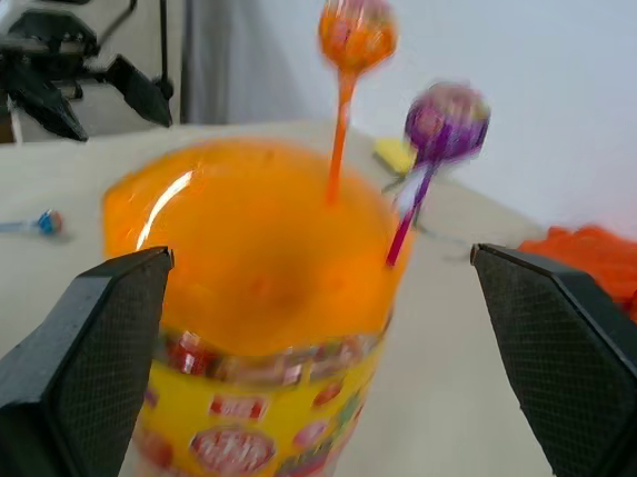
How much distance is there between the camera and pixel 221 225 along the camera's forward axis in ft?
0.532

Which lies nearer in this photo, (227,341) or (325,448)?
(227,341)

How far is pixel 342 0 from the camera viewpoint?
0.137 m

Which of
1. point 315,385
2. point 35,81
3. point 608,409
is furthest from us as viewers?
point 35,81

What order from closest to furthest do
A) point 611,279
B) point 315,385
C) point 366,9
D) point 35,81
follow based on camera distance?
1. point 366,9
2. point 315,385
3. point 35,81
4. point 611,279

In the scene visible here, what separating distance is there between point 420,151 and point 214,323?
92mm

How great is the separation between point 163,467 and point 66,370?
0.174 m

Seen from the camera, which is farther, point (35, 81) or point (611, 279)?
point (611, 279)

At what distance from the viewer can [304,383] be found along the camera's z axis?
170 mm

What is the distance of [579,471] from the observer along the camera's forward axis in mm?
69

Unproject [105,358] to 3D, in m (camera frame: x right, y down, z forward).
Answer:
(-0.034, 0.019, 0.068)

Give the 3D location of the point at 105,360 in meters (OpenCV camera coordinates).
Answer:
(-0.034, 0.019, 0.068)

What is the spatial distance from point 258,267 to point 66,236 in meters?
0.390

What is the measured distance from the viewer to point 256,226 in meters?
0.162

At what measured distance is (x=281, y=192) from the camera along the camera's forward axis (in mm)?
174

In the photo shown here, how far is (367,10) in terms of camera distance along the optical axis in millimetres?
133

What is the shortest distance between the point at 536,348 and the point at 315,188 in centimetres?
11.4

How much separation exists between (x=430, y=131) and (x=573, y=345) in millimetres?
85

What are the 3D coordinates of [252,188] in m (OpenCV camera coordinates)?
(-0.026, -0.020, 0.175)

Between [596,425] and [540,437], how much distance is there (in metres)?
0.015

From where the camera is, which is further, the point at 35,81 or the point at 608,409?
the point at 35,81

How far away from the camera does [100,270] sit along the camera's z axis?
80 millimetres

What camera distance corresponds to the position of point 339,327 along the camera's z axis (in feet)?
0.541
